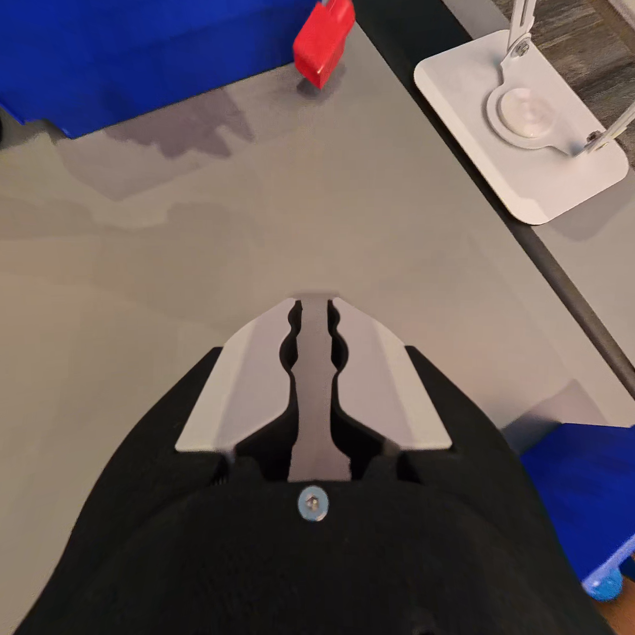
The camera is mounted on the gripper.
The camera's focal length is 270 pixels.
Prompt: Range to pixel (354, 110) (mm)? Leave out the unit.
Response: 283

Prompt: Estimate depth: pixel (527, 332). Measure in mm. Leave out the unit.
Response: 247

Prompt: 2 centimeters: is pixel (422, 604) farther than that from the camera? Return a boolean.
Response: True

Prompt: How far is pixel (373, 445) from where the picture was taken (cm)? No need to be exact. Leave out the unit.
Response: 7

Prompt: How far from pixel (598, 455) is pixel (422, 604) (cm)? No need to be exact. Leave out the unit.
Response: 22

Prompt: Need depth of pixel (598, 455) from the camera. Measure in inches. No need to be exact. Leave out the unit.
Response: 7

